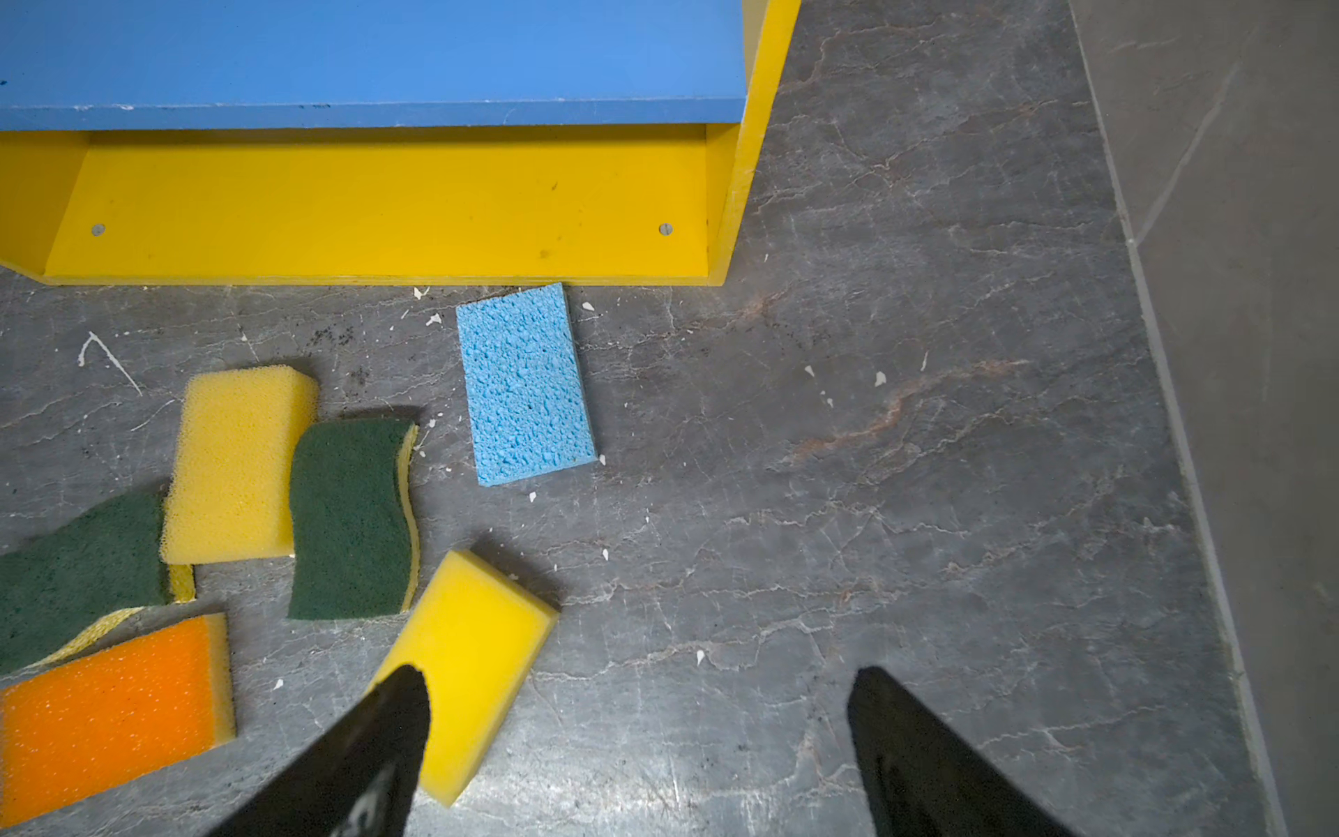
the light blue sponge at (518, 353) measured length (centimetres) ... 11.9
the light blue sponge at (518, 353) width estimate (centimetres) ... 7.4
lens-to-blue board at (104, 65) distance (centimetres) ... 21.6
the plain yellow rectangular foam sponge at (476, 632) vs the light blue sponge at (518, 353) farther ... light blue sponge
